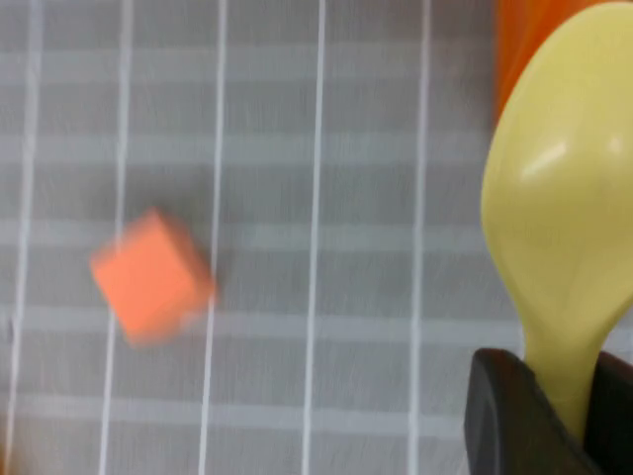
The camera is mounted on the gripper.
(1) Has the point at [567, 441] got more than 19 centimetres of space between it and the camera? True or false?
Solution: False.
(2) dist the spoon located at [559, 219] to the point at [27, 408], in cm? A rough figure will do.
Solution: 28
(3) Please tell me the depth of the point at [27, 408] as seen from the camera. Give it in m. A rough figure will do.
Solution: 0.30
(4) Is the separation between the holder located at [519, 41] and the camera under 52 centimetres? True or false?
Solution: True.
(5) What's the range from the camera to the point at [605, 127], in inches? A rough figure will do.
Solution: 4
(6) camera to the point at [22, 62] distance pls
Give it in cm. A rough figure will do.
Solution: 32
